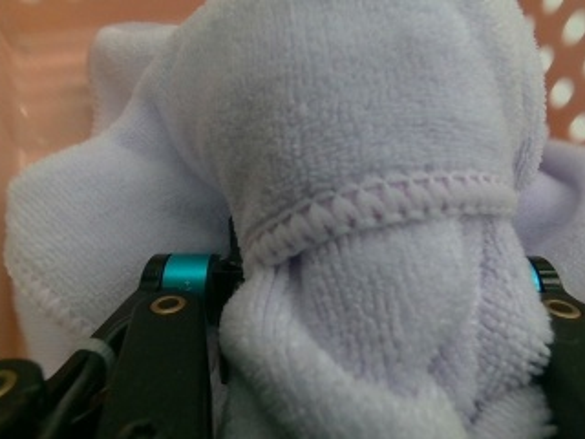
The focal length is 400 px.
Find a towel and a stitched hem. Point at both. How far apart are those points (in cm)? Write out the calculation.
Towel: pixel (331, 121), depth ≈ 6.2 cm
Stitched hem: pixel (397, 198), depth ≈ 5.9 cm
Gap in the image plane ≈ 1.5 cm
Depth gap = 6.2 - 5.9 = 0.3 cm
Straight-line distance = sqrt(gap in the image plane^2 + depth gap^2) = sqrt(1.5^2 + 0.3^2) = 1.5 cm
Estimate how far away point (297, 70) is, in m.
0.06
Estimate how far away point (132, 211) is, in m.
0.10
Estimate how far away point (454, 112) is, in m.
0.06
